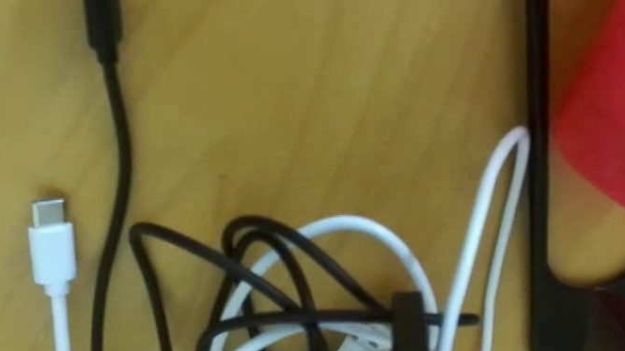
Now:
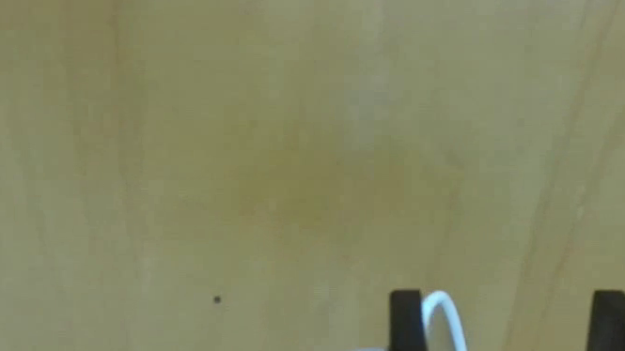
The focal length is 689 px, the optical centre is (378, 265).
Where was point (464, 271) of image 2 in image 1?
out of view
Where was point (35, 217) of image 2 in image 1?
out of view
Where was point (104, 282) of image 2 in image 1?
out of view
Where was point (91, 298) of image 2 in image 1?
out of view
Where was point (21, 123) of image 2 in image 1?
out of view
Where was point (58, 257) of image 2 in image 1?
out of view
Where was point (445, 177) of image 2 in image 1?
out of view
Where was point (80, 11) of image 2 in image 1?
out of view
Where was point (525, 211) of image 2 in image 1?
out of view
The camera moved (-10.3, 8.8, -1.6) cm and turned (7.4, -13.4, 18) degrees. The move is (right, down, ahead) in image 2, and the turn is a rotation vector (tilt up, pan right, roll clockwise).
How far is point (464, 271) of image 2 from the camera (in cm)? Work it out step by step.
Same point in image 1: out of view, so can't triangulate
Depth by eye ≈ 22.6 cm
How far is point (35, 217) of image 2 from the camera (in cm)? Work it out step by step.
Same point in image 1: out of view, so can't triangulate
Depth by eye ≈ 19.2 cm
